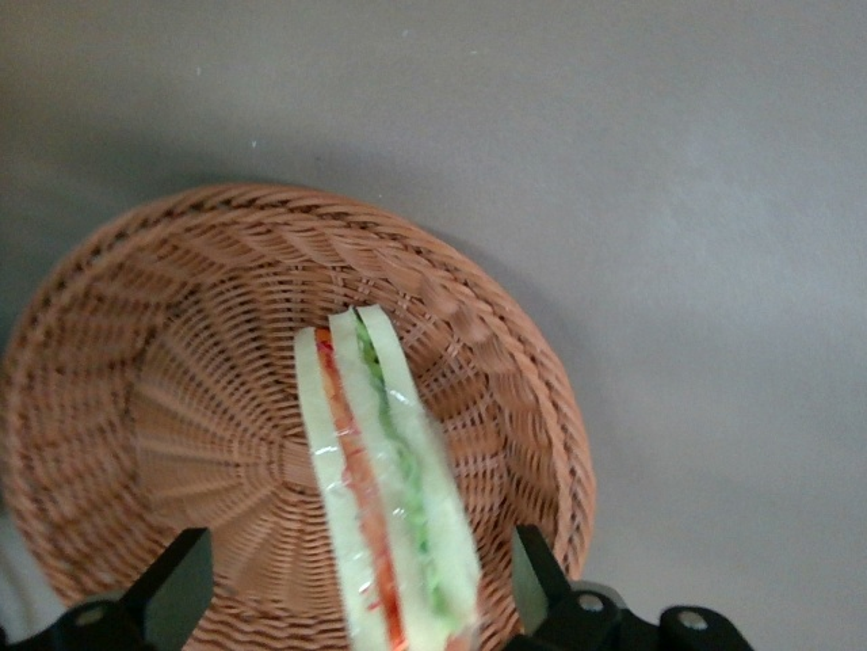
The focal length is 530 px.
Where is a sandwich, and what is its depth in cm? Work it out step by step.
Location: (385, 503)
Edges: (321, 498), (450, 470)
Apparent size = sqrt((450 - 321)^2 + (498 - 470)^2) = 132 px
Physical size: about 5.1 cm
Distance from the camera = focal length * physical size / apparent size = 530 * 5.1 / 132 = 20.5 cm
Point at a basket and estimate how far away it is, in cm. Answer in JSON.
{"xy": [163, 408], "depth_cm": 29.3}
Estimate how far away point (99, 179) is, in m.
0.273
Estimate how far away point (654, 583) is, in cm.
30.3
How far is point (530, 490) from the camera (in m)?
0.261
